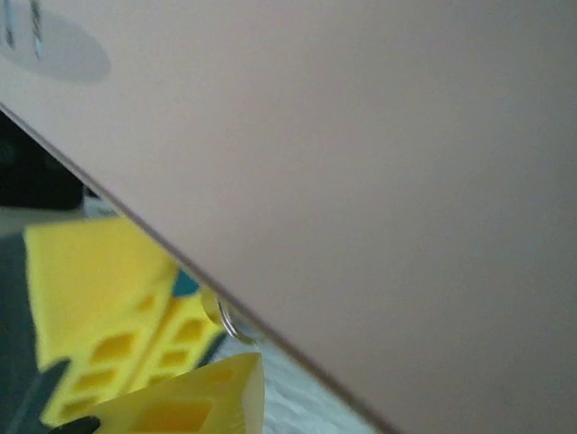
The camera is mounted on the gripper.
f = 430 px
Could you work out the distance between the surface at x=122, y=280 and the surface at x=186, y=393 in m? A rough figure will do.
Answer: 0.04 m
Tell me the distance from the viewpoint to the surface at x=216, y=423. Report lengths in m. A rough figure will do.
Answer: 0.06 m
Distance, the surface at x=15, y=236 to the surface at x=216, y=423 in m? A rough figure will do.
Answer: 0.08 m
